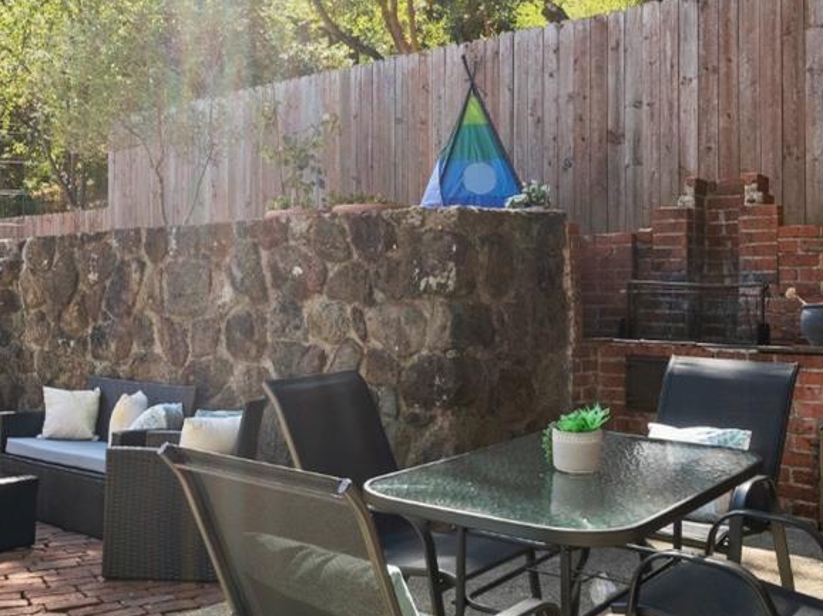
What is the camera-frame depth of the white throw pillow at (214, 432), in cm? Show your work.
Edges: (179, 432), (241, 432)
Real span parallel to the image plane ≈ 28.2 cm
Span in pixels = 241 − 179 = 62 px
Focal length ≈ 960 px
Depth = focal length × real span ÷ span in pixels = 960 × 28.2 ÷ 62 = 436.6 cm
